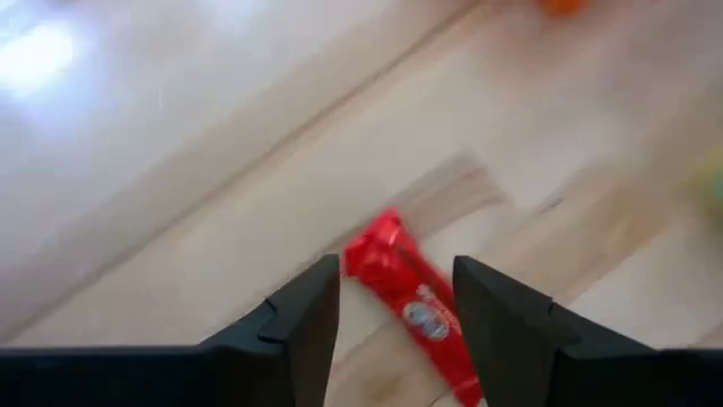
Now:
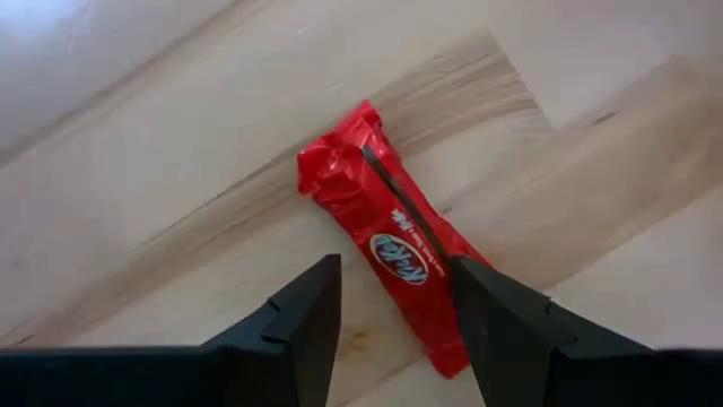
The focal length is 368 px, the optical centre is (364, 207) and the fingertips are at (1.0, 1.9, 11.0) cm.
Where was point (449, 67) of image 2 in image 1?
[442, 176]
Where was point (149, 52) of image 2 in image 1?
[231, 171]
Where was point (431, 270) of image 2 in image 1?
[451, 327]
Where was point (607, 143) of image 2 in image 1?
[561, 220]
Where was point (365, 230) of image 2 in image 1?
[399, 301]
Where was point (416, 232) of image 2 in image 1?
[438, 299]
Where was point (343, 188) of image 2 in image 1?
[382, 271]
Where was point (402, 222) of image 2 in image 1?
[427, 293]
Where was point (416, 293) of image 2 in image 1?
[440, 345]
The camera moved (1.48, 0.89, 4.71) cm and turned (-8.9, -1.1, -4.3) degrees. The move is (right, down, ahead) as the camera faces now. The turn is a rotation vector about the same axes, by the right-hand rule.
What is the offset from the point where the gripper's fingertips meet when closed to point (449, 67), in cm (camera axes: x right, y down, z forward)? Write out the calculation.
Match in image 1: (442, 176)
Lens distortion: small
With the camera's turn undone = (442, 176) rotated by (8.9, 1.1, 4.3) degrees = (456, 123)
Disparity in y = 123 - 67 = 56 px
Pixels from centre = 123 - 207 = -84 px
Depth = (focal length * move down - pixels from centre * move ahead) / disparity = (368 * 0.89 - (-84) * 4.71) / 56 = (327.52 - (-395.64)) / 56 = 723.16 / 56 = 12.9 cm
Right of the camera = (x - centre x) * depth / focal length = (449 - 364) * 12.9 / 368 = 3.0 cm
Down from the camera = (y - centre y) * depth / focal length = (67 - 207) * 12.9 / 368 = -4.9 cm
From the fingertips = (right, down, depth) - fingertips = (3.0, -4.9, 12.9) - (1.0, 1.9, 11.0) = (2.0, -6.8, 1.9) cm
Between the fingers? no
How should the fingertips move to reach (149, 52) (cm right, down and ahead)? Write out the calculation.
Match in image 1: (231, 171)
Lens distortion: small
With the camera's turn undone = (231, 171) rotated by (8.9, 1.1, 4.3) degrees = (240, 102)
Disparity in x = 240 - 149 = 91 px
Pixels from centre = 240 - 364 = -124 px
Depth = (focal length * move right - pixels from centre * move ahead) / disparity = (368 * 1.48 - (-124) * 4.71) / 91 = (544.64 - (-584.04)) / 91 = 1128.68 / 91 = 12.4 cm
Right of the camera ~ -7.4 cm
Down from the camera ~ -5.3 cm
From the fingertips = (right, down, depth) - fingertips = (-7.4, -5.3, 12.4) - (1.0, 1.9, 11.0) = (-8.4, -7.2, 1.4) cm
Between the fingers? no
